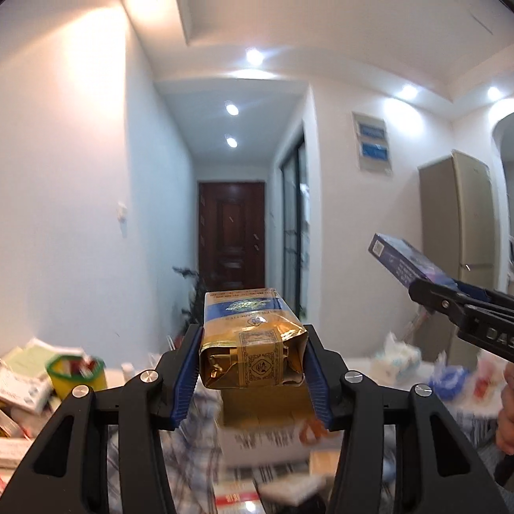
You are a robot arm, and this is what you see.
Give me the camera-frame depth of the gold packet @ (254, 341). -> 0.096 m
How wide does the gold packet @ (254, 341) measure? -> 0.045 m
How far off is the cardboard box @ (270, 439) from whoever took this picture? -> 0.284 m
